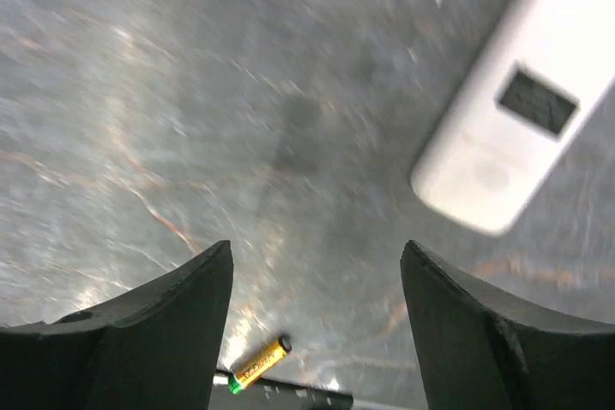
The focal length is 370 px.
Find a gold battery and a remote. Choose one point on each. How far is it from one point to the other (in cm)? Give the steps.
Gold battery: at (278, 349), depth ≈ 20.8 cm
Remote: at (560, 49), depth ≈ 14.7 cm
Offset across the image ≈ 18.8 cm
Depth offset = 20.8 − 14.7 = 6.1 cm
Total distance = √(offset across the image² + depth offset²) = √(18.8² + 6.1²) = 19.8 cm
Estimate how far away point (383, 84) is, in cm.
16.1
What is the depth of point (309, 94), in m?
0.160
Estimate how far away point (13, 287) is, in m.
0.179
